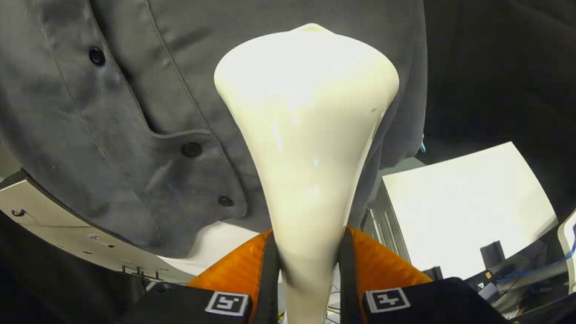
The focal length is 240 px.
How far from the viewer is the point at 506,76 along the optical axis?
0.536m

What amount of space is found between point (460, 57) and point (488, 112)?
0.273m

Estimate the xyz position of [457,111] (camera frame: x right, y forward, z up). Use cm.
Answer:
(70.7, 81.9, 22.2)

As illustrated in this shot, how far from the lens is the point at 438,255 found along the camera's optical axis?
1.523 ft

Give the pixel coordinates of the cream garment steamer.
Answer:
(306, 117)

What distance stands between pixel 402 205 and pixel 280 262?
0.510 meters

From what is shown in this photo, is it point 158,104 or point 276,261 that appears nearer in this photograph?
point 276,261

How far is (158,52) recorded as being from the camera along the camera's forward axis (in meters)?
0.120

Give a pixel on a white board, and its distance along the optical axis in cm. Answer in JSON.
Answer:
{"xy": [466, 206], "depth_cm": 49.4}

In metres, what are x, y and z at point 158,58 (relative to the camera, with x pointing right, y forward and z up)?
(-0.083, 0.123, 0.070)

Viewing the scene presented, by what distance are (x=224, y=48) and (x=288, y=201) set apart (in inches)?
4.14

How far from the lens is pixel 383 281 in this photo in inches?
3.23

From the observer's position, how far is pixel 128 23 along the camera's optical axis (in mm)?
99

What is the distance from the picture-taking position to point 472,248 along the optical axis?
1.441 ft

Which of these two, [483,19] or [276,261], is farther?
[483,19]

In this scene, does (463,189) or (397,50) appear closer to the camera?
(397,50)

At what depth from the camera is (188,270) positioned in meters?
0.416

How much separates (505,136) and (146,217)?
1093 millimetres

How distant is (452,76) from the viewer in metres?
0.756
